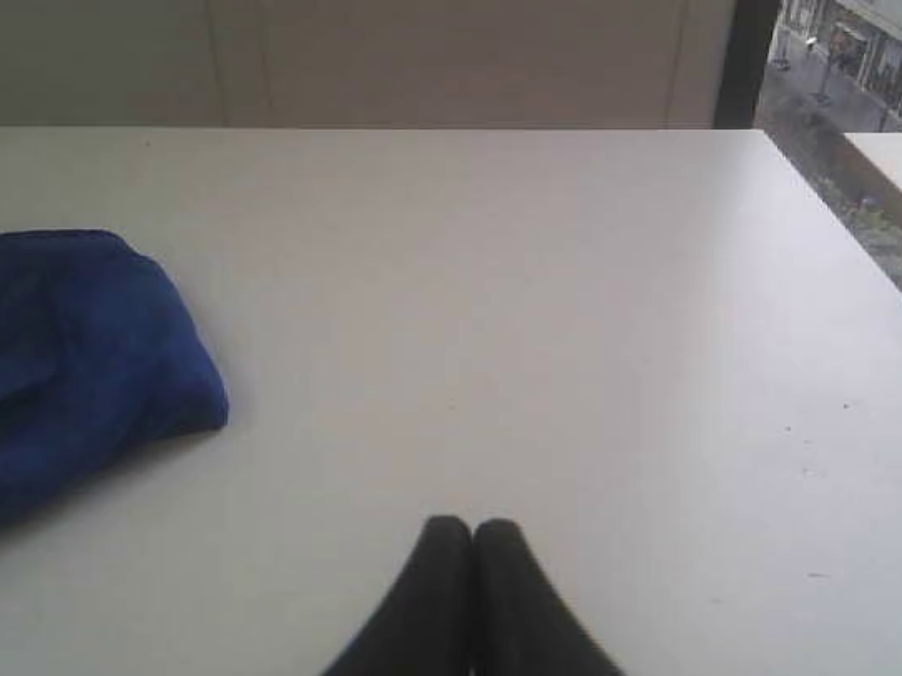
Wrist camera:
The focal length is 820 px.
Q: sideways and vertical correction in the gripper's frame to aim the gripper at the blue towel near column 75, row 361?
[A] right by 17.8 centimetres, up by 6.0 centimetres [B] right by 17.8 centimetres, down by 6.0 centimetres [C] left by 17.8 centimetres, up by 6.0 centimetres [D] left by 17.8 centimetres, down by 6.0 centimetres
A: D
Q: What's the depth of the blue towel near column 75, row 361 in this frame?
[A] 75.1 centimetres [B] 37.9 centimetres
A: B
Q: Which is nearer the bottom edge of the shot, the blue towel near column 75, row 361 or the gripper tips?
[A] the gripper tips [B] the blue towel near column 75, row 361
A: A
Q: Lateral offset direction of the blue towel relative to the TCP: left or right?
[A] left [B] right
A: A
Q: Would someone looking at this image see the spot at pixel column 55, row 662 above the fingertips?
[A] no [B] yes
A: A
